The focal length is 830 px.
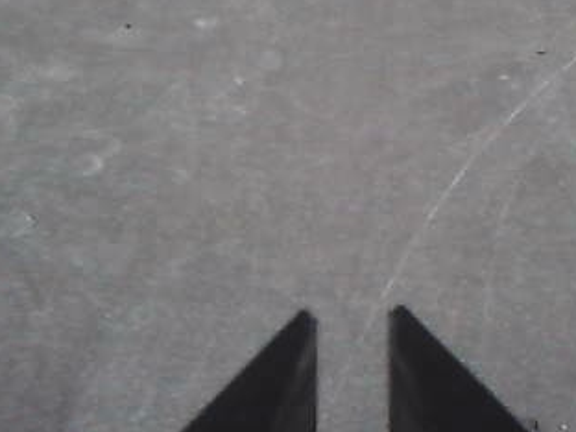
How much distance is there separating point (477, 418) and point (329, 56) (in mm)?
365

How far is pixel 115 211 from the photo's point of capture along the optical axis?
332 millimetres

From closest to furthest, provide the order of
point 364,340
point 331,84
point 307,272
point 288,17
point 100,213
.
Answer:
1. point 364,340
2. point 307,272
3. point 100,213
4. point 331,84
5. point 288,17

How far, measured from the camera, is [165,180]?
0.35 metres

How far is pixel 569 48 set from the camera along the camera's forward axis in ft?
1.52

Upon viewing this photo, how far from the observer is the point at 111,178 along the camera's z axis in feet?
1.15

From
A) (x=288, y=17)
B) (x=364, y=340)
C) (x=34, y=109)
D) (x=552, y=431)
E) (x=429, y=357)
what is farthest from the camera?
(x=288, y=17)

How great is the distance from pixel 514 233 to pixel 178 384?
14.7cm

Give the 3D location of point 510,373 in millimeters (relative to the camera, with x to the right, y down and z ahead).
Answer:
(73, 52, 277)

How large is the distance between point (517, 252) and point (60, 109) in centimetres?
21.3

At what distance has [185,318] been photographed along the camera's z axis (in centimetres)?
29.0

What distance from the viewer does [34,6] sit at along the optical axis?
0.47 meters

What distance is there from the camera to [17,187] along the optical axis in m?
0.34

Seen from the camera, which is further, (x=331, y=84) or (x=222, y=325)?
(x=331, y=84)

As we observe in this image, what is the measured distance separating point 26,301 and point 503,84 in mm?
259

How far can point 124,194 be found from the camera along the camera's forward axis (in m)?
0.34

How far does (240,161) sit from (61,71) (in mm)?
114

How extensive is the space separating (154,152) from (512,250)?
0.16 meters

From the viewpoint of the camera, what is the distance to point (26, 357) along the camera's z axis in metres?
0.28

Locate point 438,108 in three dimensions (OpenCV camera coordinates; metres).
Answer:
(0.074, -0.053, 0.404)

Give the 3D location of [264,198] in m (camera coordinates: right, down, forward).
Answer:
(-0.009, -0.007, 0.342)

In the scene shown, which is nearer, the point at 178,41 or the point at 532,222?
the point at 532,222

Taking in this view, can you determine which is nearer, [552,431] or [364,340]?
[552,431]
